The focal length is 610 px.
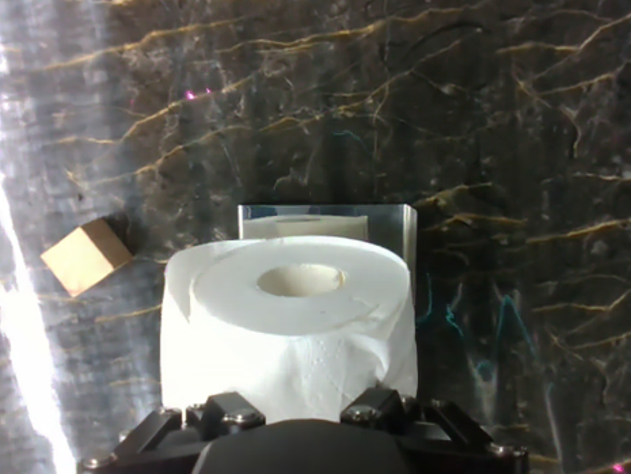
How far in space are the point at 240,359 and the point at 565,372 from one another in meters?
0.268

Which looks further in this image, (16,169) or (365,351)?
(16,169)

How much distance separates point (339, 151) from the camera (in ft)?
1.140

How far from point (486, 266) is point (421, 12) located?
0.147 metres

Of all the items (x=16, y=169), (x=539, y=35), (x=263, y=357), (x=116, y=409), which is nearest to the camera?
(x=263, y=357)

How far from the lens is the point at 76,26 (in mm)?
339

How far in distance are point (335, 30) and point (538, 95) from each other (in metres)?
0.117

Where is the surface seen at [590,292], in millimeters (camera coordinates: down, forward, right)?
(32, 359, 160)

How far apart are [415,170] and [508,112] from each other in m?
0.059

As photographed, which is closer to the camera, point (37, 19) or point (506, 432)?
point (37, 19)

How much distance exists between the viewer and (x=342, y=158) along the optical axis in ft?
1.143

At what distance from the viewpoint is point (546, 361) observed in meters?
0.368

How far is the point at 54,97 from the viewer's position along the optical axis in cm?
34.7

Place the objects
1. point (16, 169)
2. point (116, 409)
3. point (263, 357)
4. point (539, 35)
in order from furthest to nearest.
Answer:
point (116, 409) → point (16, 169) → point (539, 35) → point (263, 357)

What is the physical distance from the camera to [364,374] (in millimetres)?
168

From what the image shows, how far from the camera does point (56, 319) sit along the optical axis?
37.2 centimetres

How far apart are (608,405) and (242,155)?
0.264m

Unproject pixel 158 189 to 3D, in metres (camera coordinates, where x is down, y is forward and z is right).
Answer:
(-0.028, 0.355, -0.091)

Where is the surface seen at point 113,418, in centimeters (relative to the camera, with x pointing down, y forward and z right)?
(11.3, 38.4, -12.6)

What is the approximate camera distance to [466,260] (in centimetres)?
35.7

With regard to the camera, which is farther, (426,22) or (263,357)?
(426,22)

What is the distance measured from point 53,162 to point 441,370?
0.259 m

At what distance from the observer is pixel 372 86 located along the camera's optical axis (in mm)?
340
